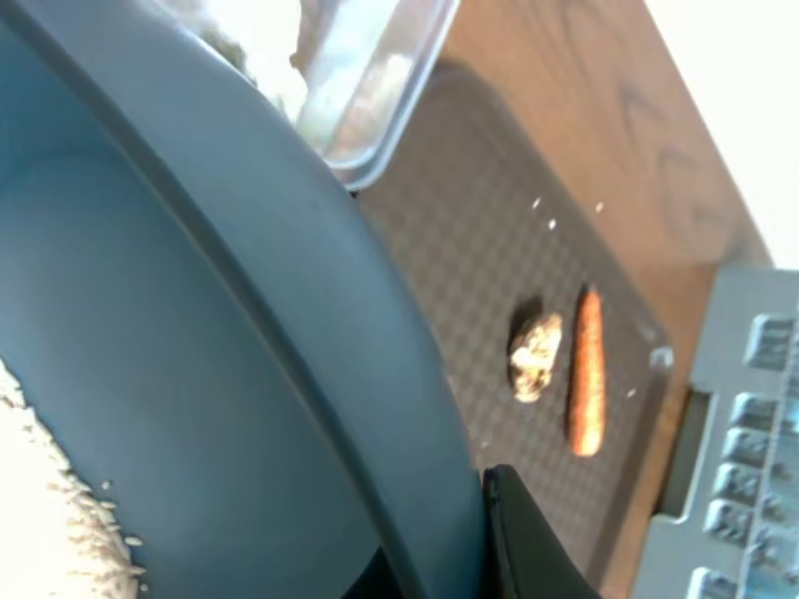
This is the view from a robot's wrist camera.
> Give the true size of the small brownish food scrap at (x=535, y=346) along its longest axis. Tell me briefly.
Looks like 6.4 centimetres.
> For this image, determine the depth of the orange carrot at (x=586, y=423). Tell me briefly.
44.4 centimetres or so.
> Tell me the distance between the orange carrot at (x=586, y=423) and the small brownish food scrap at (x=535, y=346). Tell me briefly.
Close to 10.7 centimetres.
